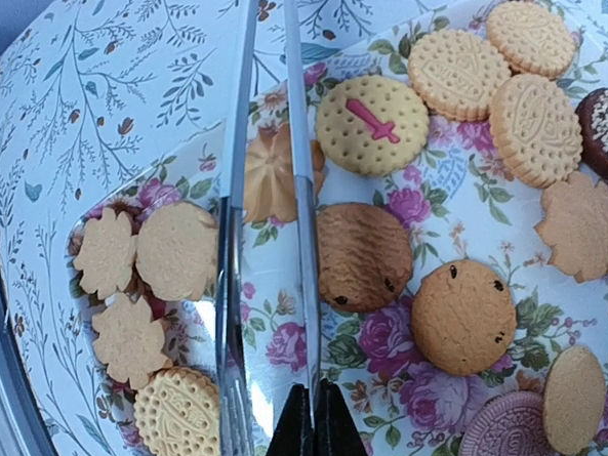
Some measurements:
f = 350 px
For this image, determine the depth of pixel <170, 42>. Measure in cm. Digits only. 18.7
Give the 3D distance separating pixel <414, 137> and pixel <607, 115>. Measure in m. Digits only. 0.092
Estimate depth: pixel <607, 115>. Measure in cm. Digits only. 10.6
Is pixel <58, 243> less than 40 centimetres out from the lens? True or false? True.
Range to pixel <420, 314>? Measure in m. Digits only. 0.119
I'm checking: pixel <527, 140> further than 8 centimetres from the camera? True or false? True.
